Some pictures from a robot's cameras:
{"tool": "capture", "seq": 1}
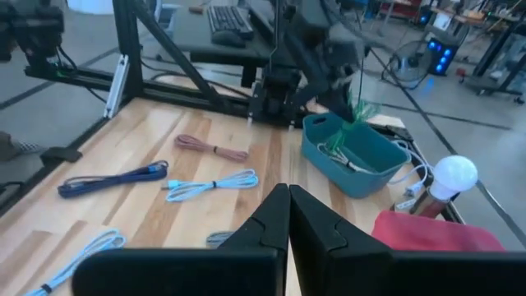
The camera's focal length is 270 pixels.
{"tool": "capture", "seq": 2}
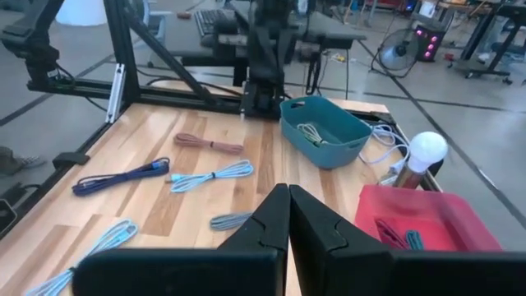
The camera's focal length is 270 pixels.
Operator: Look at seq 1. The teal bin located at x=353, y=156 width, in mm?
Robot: Edge to edge, the teal bin located at x=353, y=156 spans 212mm.
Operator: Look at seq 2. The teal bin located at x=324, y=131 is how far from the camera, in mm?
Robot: From the lens, the teal bin located at x=324, y=131 is about 702mm away.
